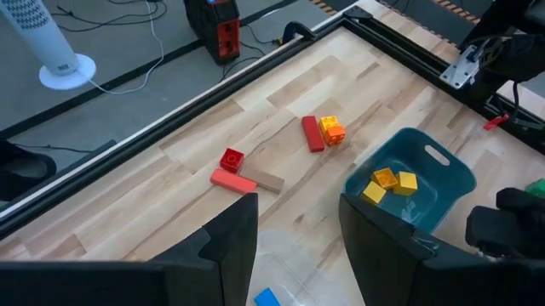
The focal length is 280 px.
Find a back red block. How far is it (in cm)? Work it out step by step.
Pixel: (232, 170)
Edge pixels: (227, 170), (237, 150)
Size in pixels = √((237 - 227)² + (170 - 150)²) = 22 px
Real size ≈ 3.9 cm
Depth = focal length · real size / size in pixels = 280 · 3.9 / 22 = 49.6 cm
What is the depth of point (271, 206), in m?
0.461
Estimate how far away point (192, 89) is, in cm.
168.6
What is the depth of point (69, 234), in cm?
40.8
